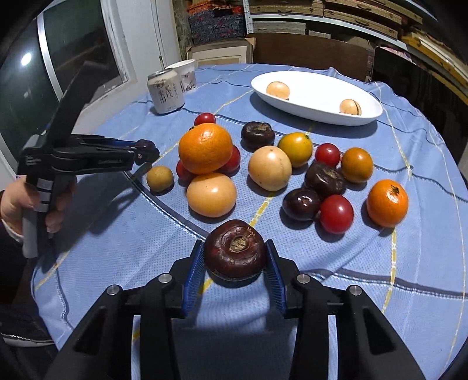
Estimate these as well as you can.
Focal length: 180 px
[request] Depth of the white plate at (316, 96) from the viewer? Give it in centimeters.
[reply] That's 30.3 centimeters.
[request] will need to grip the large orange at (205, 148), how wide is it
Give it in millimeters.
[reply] Best guess: 45 millimeters.
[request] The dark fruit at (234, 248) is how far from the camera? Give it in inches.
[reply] About 4.4 inches.
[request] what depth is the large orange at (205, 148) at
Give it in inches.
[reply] It's roughly 5.1 inches from the lens.
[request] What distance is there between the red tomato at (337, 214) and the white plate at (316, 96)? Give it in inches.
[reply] Somewhere around 12.0 inches.
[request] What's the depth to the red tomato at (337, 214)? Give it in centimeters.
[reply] The depth is 11.9 centimeters.
